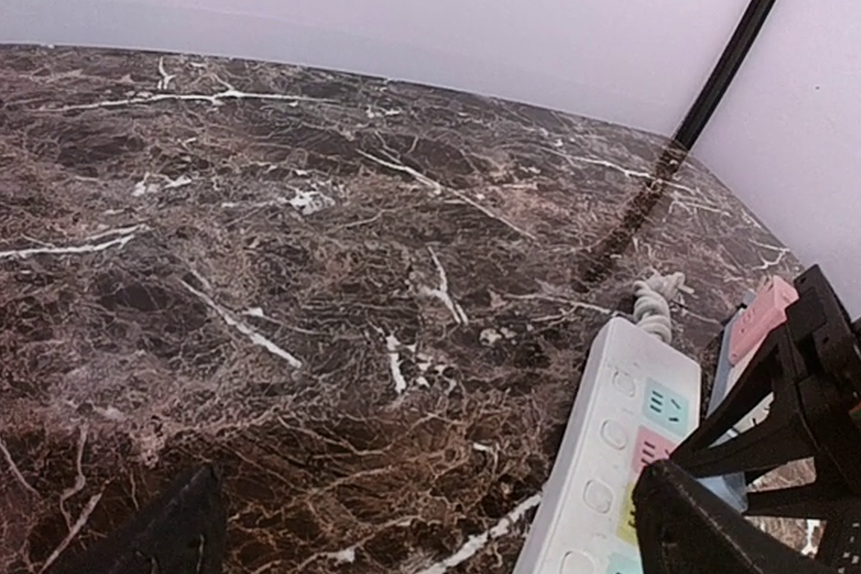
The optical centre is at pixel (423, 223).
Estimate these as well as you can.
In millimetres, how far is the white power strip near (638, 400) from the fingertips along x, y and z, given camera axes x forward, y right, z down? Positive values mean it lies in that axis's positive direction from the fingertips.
(180, 121, 48)
